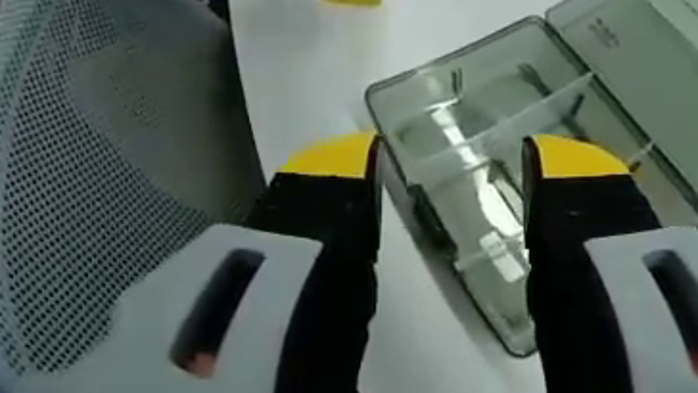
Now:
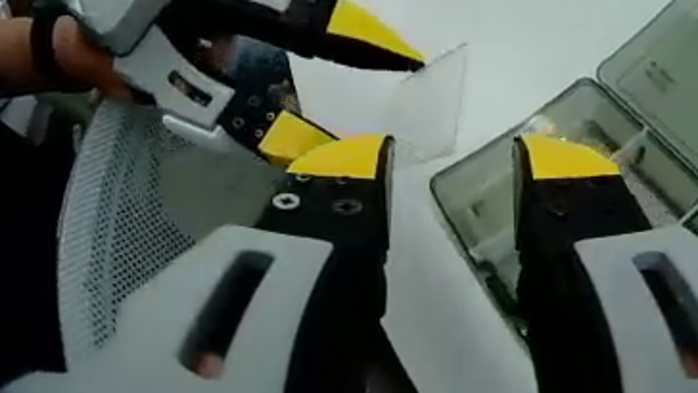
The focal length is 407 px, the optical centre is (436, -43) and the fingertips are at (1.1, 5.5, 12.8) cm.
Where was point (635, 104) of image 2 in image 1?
[579, 52]
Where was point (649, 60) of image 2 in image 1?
[595, 16]
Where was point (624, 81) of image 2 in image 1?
[569, 29]
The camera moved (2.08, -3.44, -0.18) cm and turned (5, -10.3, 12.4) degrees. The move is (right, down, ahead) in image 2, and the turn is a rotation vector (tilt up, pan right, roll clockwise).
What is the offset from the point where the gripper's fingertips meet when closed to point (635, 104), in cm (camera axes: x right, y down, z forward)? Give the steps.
In image 1: (579, 52)
Lens distortion: too large to triangulate
Depth by eye ≈ 21.1 cm
Right of the camera ≈ 11.9 cm
Down from the camera ≈ 8.8 cm
Offset = (right, down, depth) − fingertips = (11.9, 8.8, 21.1) − (1.1, 5.5, 12.8) = (10.8, 3.3, 8.3) cm
Between the fingers? no
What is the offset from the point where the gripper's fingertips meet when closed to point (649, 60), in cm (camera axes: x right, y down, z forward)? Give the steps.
In image 1: (595, 16)
Lens distortion: too large to triangulate
Depth by eye ≈ 22.9 cm
Right of the camera ≈ 13.6 cm
Down from the camera ≈ 6.6 cm
Offset = (right, down, depth) − fingertips = (13.6, 6.6, 22.9) − (1.1, 5.5, 12.8) = (12.5, 1.1, 10.1) cm
Between the fingers? no
